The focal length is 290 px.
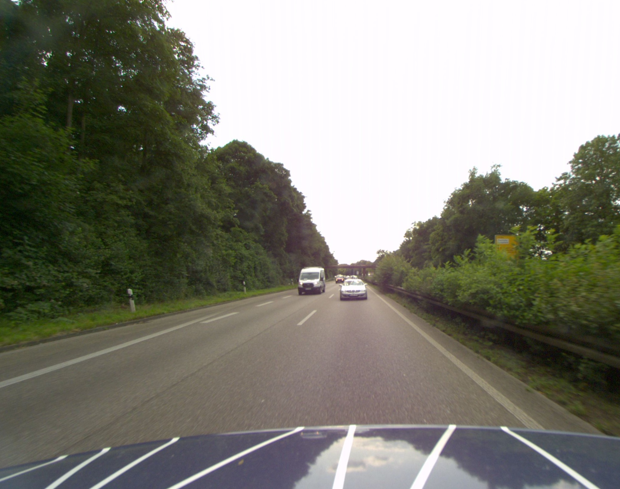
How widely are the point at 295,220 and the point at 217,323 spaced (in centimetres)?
5072

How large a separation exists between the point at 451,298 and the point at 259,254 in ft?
104

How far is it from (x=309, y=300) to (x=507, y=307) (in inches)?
671

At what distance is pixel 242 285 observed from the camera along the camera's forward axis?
30314 mm

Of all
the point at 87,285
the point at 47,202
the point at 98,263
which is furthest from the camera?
the point at 98,263

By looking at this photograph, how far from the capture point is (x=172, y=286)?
65.1 feet

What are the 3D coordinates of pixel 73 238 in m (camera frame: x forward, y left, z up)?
(14.20, 9.73, 0.11)

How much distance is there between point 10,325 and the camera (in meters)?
10.6

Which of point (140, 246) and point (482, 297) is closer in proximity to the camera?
point (482, 297)

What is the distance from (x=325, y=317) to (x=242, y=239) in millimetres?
25435

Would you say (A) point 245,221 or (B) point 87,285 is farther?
(A) point 245,221

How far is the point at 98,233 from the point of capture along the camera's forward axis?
15.7m

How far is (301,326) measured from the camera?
988cm

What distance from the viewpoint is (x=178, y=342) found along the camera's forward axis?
27.4 feet

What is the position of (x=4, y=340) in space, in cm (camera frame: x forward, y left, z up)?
(883, 790, -260)

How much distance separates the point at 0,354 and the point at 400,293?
17357 mm

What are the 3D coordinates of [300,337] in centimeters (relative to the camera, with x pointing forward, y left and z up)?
(812, 20, -261)

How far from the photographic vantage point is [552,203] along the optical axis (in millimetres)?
34641

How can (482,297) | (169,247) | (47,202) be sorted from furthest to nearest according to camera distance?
(169,247) → (47,202) → (482,297)

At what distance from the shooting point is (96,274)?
13.6 m

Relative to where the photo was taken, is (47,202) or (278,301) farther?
(278,301)

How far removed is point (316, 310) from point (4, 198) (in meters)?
11.8

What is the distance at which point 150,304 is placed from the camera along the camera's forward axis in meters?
17.2
